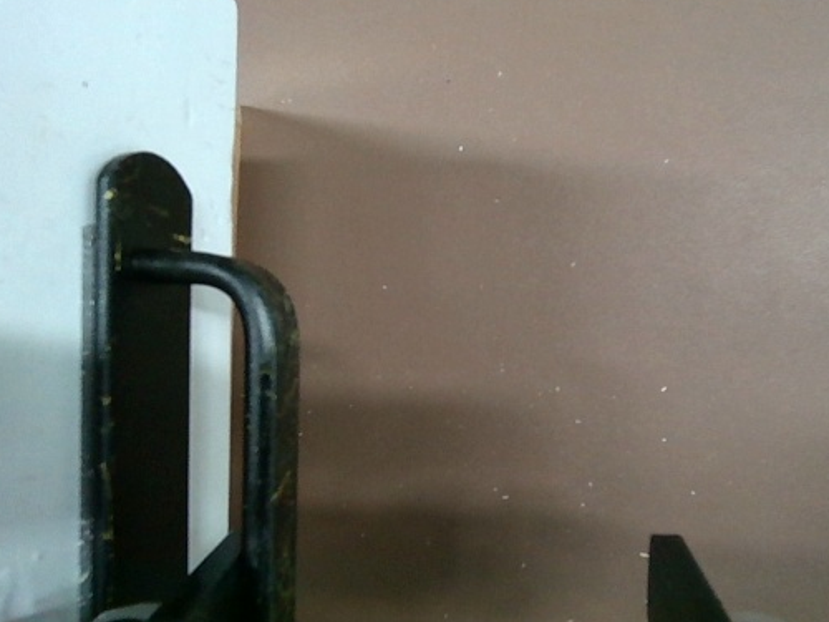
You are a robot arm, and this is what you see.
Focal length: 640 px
From the lens, the black loop handle at column 267, row 471 is about 5.1 inches away.
The sideways correction needed to align the end effector with the black loop handle at column 267, row 471 is 1.4 inches left.
